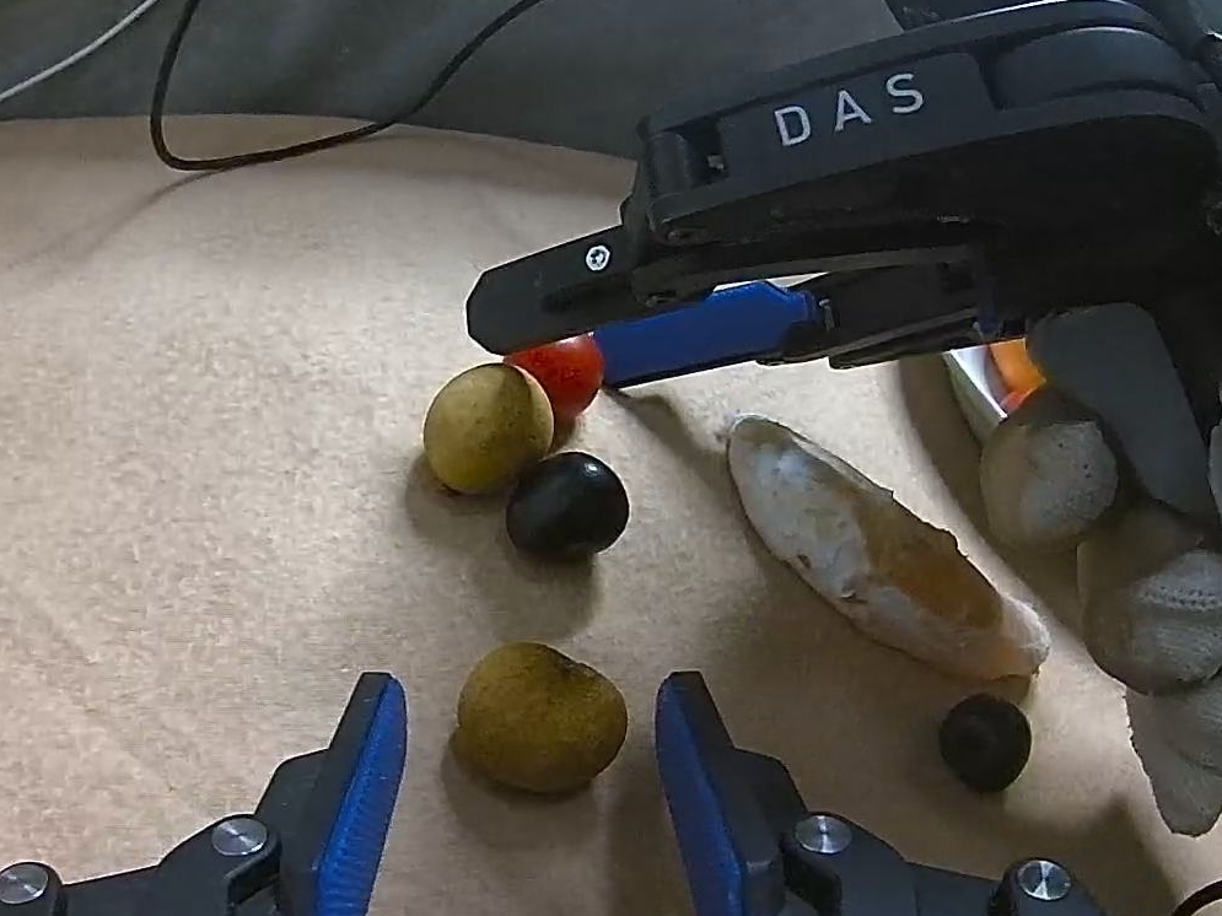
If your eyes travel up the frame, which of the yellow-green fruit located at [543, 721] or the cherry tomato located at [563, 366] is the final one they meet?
The cherry tomato
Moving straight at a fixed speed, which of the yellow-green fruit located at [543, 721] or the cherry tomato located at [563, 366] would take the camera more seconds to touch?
The cherry tomato
